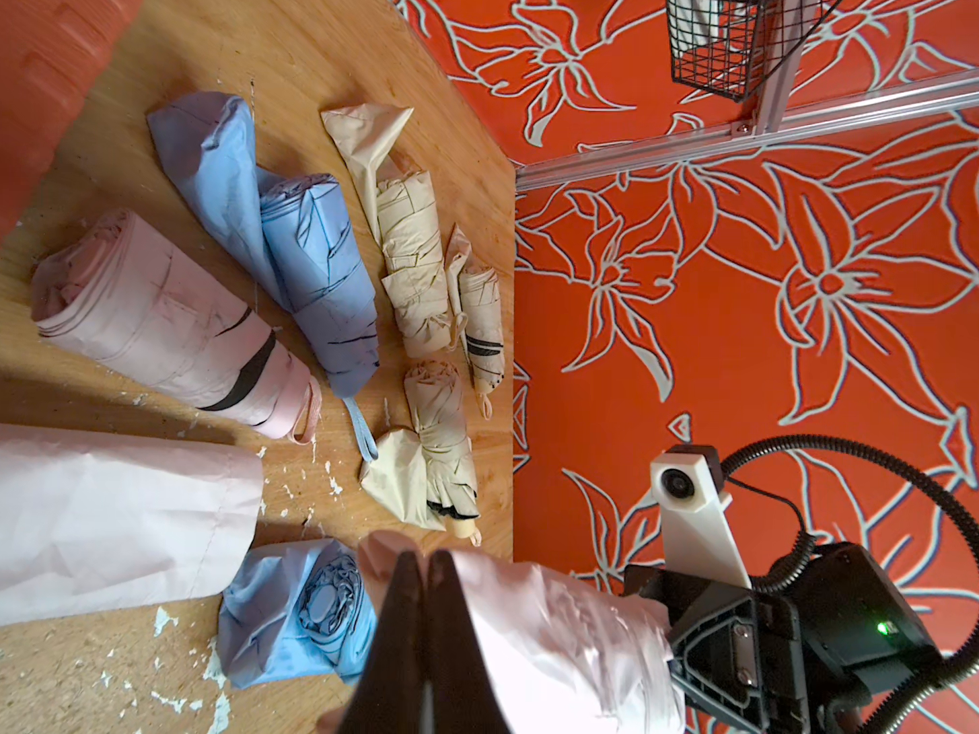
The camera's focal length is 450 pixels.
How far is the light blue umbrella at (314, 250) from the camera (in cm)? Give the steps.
Real size ≈ 7.7 cm
Opposite edges: (262, 286), (351, 225)
Size in pixels = √((351 - 262)² + (286 - 225)²) = 108 px
Depth = focal length · real size / size in pixels = 450 · 7.7 / 108 = 32.1 cm
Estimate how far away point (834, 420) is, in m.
0.629
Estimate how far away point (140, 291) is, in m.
0.209
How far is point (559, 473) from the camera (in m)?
0.804
